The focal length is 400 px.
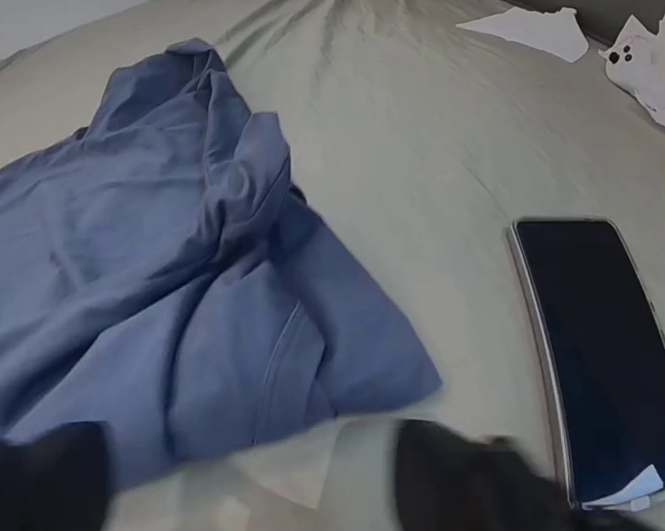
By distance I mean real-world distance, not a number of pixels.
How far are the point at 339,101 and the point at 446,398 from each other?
0.267 meters

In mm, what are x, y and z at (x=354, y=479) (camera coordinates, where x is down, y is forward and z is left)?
(85, 145, -11)

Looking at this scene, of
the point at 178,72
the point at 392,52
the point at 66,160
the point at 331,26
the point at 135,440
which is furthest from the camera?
the point at 331,26

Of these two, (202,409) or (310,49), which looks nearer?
(202,409)

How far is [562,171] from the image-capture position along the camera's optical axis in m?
0.253

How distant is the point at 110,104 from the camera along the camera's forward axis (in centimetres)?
32.7

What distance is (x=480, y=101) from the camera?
1.048 ft

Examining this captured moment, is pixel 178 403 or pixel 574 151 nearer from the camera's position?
pixel 178 403

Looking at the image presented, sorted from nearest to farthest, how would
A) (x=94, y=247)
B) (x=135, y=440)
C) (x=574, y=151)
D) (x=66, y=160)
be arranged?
(x=135, y=440) < (x=94, y=247) < (x=574, y=151) < (x=66, y=160)

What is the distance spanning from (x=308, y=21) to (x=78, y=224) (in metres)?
0.441

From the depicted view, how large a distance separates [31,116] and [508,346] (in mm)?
628

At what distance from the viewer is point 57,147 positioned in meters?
0.321

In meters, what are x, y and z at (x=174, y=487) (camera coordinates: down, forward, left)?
(0.095, 0.142, 0.062)

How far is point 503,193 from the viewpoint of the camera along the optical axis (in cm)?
24.2

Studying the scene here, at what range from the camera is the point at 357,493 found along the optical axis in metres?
0.141

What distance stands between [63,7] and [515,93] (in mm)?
1289

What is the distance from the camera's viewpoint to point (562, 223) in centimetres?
21.6

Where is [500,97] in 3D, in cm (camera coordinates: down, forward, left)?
(-14.6, 32.2, -15.6)

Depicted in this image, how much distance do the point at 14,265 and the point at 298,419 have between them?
24.5 centimetres

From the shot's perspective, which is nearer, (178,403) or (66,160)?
(178,403)

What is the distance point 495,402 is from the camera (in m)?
0.161

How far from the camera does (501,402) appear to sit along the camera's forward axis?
0.526 ft

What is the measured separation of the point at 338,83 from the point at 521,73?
190 mm
